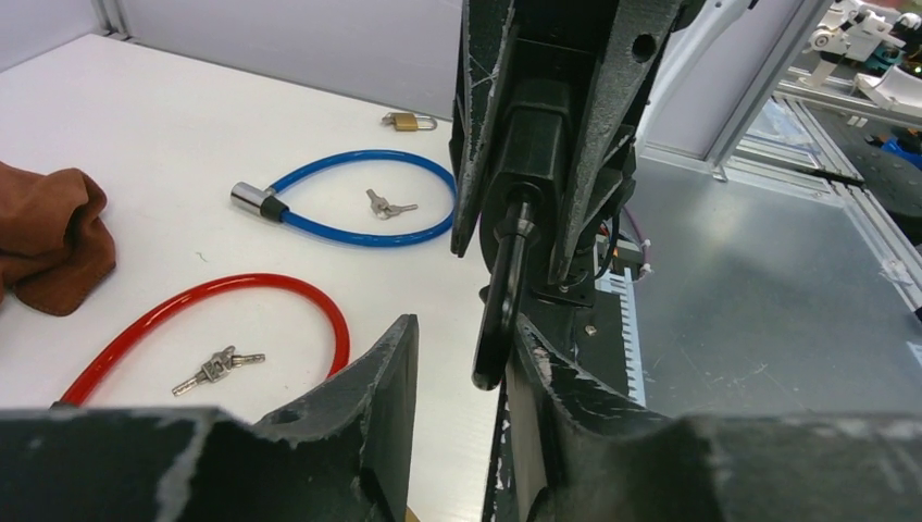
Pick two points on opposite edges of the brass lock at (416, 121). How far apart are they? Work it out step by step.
Actual size ≈ 8.0 cm
Opposite edges: (382, 121), (436, 121)
Size in pixels = 436 - 382 = 54 px
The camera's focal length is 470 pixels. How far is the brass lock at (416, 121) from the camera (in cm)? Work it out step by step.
Depth = focal length * actual size / size in pixels = 470 * 8.0 / 54 = 69.6 cm
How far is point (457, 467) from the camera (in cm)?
35.9
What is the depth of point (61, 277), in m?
0.399
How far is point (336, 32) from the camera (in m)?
0.737
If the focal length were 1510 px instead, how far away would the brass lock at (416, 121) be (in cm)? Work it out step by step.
Depth = focal length * actual size / size in pixels = 1510 * 8.0 / 54 = 223.7 cm
